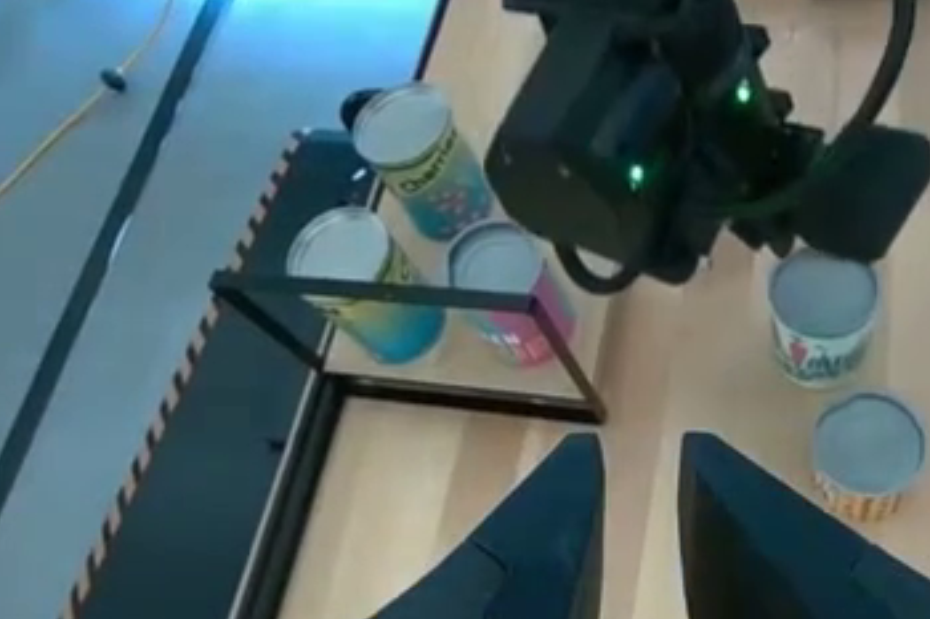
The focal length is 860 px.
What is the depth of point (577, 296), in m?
0.592
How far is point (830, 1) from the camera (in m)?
0.705
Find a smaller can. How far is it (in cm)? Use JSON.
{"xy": [870, 431], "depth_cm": 49.3}
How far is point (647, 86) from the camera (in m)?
0.323
